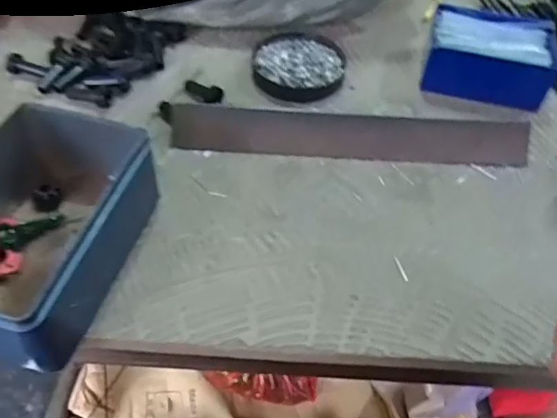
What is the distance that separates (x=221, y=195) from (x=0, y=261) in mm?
150

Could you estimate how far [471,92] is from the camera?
473mm

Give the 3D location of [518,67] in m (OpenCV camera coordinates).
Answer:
(0.207, -0.122, 0.455)

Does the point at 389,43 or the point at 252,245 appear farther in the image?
the point at 389,43

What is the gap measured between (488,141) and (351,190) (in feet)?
0.399

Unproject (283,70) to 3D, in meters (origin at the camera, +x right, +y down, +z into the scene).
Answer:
(0.004, -0.125, 0.476)

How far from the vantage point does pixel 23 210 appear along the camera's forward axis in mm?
365

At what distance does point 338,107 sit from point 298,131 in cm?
6.3

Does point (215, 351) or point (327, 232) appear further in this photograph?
point (327, 232)

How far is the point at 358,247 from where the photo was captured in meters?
0.365

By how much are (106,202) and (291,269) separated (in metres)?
0.124

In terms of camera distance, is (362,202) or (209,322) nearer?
(209,322)

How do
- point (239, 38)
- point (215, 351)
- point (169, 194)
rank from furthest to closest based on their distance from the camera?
point (239, 38) > point (169, 194) > point (215, 351)

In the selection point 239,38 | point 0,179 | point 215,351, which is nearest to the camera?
point 215,351

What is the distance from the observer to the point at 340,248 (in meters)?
0.364

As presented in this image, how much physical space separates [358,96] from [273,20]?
11.2 centimetres

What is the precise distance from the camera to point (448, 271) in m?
0.356

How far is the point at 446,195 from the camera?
403 millimetres

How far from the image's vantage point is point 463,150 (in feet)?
1.383

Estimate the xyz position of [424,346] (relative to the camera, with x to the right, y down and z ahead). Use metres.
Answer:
(0.089, 0.083, 0.320)

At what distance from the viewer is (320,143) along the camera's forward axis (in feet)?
1.390

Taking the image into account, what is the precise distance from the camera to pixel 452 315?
13.18 inches

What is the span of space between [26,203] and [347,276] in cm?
22.7
